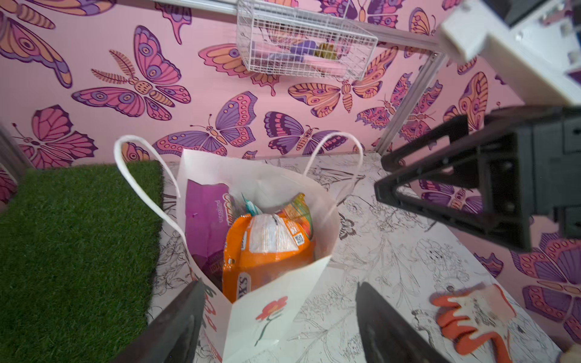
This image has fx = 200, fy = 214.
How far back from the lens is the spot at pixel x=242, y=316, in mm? 195 millimeters
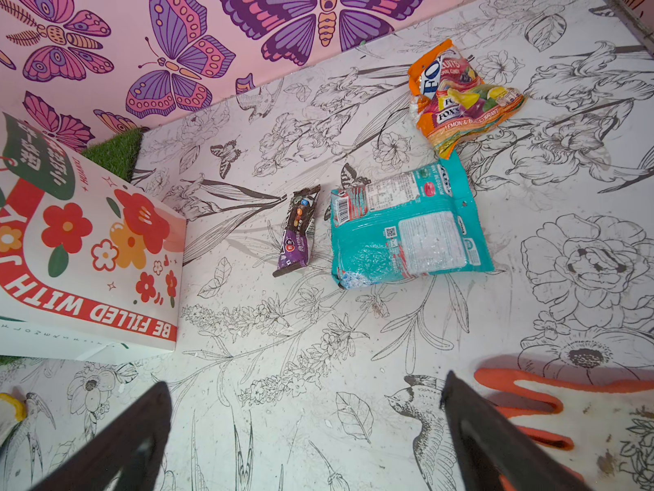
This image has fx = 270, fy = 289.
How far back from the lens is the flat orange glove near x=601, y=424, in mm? 223 millimeters
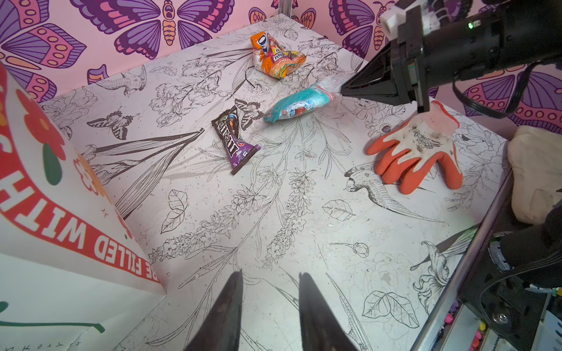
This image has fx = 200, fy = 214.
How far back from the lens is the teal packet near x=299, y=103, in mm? 321 millimeters
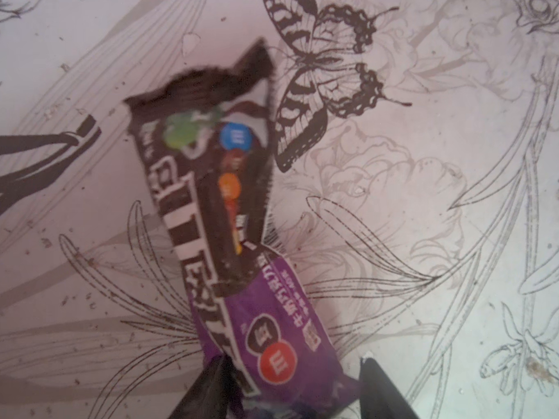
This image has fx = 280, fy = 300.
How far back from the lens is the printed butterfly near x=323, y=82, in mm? 122 millimeters
